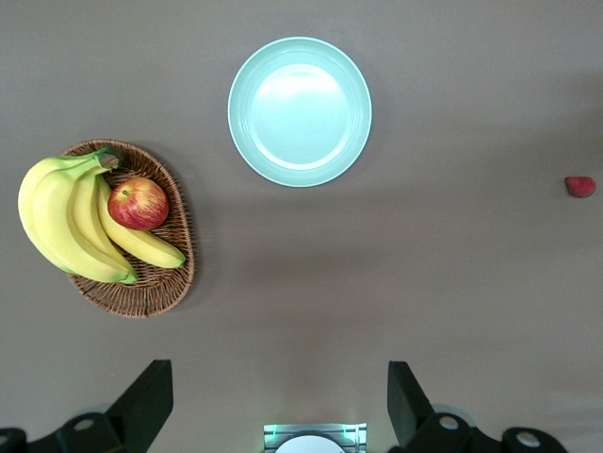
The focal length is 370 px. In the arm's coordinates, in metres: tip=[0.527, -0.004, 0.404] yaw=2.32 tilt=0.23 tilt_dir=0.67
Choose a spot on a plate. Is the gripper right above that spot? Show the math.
Plate: at (300, 110)
Spot straight below the gripper: (301, 188)
Offset right in the image ≈ 0.000 m
Offset up in the image ≈ 0.109 m
Image right, in the arm's axes = (cos(yaw), sin(yaw)) = (cos(2.32), sin(2.32)) = (-0.681, 0.732)
Image up, in the arm's axes = (-sin(yaw), cos(yaw)) = (-0.732, -0.681)
Move = offset right · image right + offset up · image up = 0.000 · (-0.681, 0.732) + 0.109 · (-0.732, -0.681) = (-0.080, -0.074) m
Target = tip + move = (0.527, -0.004) + (-0.080, -0.074) = (0.447, -0.078) m
Distance to move = √((-0.080)² + (-0.074)²) = 0.109 m
Lined up (within 0.02 m)? 0.109 ≥ 0.02, so no
